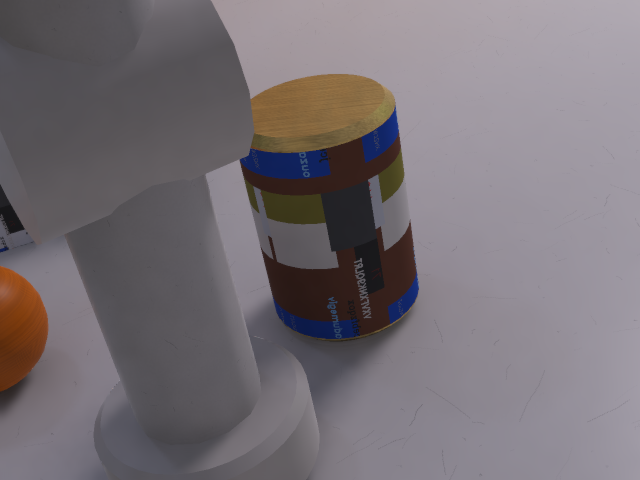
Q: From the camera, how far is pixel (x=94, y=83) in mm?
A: 240
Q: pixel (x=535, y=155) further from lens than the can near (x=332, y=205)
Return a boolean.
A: true
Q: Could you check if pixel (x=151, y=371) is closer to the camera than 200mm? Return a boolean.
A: false
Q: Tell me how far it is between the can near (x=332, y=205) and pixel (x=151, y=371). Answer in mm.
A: 110
